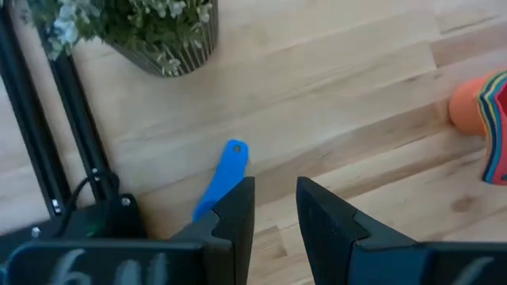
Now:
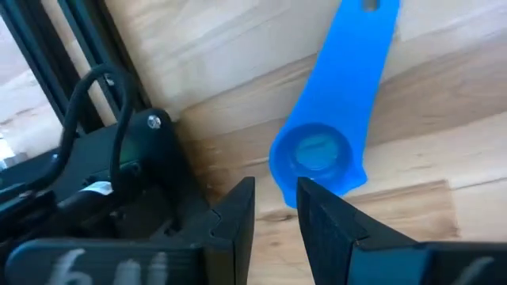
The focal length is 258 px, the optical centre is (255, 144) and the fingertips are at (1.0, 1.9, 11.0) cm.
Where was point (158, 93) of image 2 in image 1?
[124, 186]
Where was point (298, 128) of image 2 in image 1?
[208, 202]
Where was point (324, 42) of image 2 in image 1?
[218, 164]
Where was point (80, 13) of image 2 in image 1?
[86, 140]
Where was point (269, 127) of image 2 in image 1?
[190, 203]
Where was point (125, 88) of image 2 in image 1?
[110, 181]
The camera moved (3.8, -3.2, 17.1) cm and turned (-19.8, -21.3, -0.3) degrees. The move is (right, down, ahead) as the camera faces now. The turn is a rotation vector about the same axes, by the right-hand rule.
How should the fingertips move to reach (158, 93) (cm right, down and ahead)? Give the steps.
Same point in image 1: (124, 186)
Lens distortion: small
With the camera's turn undone = (124, 186) rotated by (19.8, 21.3, 0.3) degrees = (230, 95)
Shift in x = 230 - 158 = 72 px
Pixels from centre = 230 - 255 = -25 px
Depth = (focal length × move right - pixels from centre × move ahead) / shift = (258 × 3.8 - (-25) × 17.1) / 72 = (980.4 - (-427.5)) / 72 = 1407.9 / 72 = 19.6 cm
Right of the camera = (x - centre x) × depth / focal length = (158 - 255) × 19.6 / 258 = -7.4 cm
Down from the camera = (y - centre y) × depth / focal length = (93 - 144) × 19.6 / 258 = -3.9 cm
Offset = (right, down, depth) - fingertips = (-7.4, -3.9, 19.6) - (1.0, 1.9, 11.0) = (-8.4, -5.8, 8.6) cm
Is that point where the fingertips would close? no
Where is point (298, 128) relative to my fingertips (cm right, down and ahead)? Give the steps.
Same point in image 1: (208, 202)
Lens distortion: small
With the camera's turn undone = (208, 202) rotated by (19.8, 21.3, 0.3) degrees = (306, 111)
Shift in y = 111 - 128 = -17 px
Pixels from centre = 111 - 144 = -33 px
Depth = (focal length × move down - pixels from centre × move ahead) / shift = (258 × (-3.2) - (-33) × 17.1) / (-17) = (-825.6 - (-564.3)) / (-17) = -261.3 / (-17) = 15.4 cm
Right of the camera = (x - centre x) × depth / focal length = (298 - 255) × 15.4 / 258 = 2.6 cm
Down from the camera = (y - centre y) × depth / focal length = (128 - 144) × 15.4 / 258 = -1.0 cm
Offset = (right, down, depth) - fingertips = (2.6, -1.0, 15.4) - (1.0, 1.9, 11.0) = (1.6, -2.9, 4.4) cm
Is that point where the fingertips would close? no
